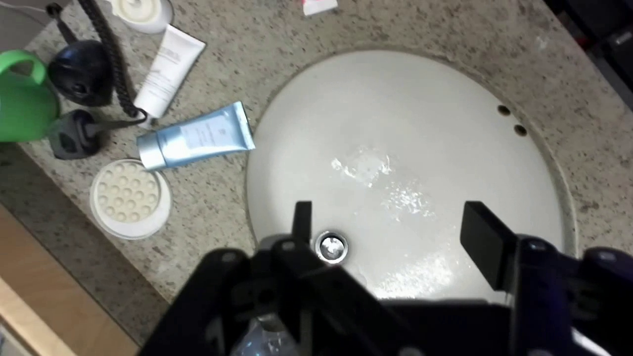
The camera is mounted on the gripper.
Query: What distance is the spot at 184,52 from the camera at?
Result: 390mm
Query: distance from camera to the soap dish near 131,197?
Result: 409mm
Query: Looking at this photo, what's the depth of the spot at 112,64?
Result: 390mm
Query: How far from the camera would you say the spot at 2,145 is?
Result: 392mm
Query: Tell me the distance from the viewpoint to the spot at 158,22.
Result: 382mm
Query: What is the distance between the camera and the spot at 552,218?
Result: 426mm
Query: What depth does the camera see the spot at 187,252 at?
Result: 424mm
